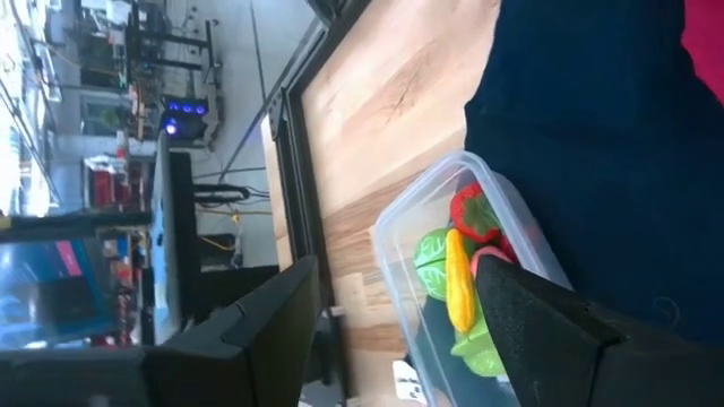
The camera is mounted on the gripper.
- What's the camera depth reading for pixel [65, 66]? Roughly is fine.
- 3.5 m
- What's the depth to pixel [422, 226]? Roughly is fine.
- 0.3 m
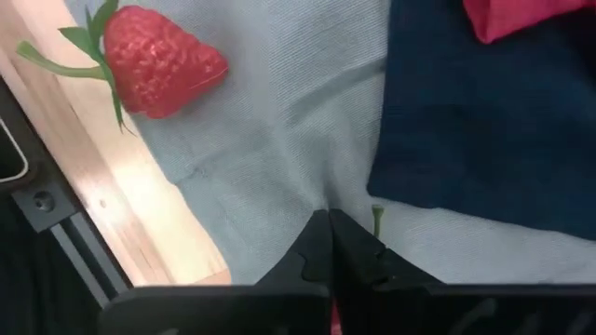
- What's the camera depth reading for pixel [495, 161]? Roughly is fine.
- 0.1 m
- What's the depth to pixel [198, 93]? Roughly is fine.
- 0.1 m
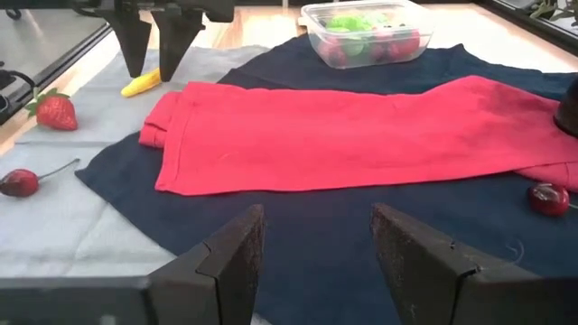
- What's the camera depth reading for pixel [368, 44]? Roughly is fine.
- 0.4 m
- What's the depth to pixel [426, 119]? Roughly is fine.
- 0.3 m
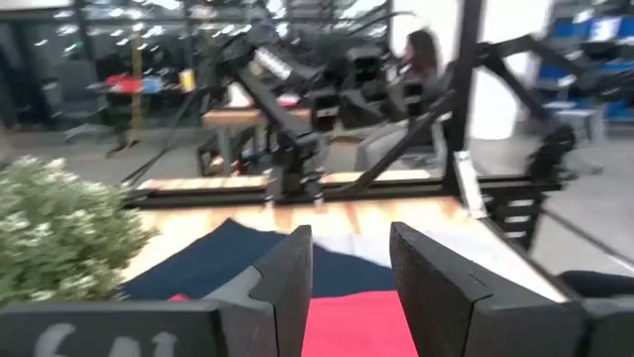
- What's the camera depth reading for pixel [18, 200]? Roughly is fine.
- 0.3 m
- What's the depth to pixel [368, 300]? Roughly is fine.
- 0.4 m
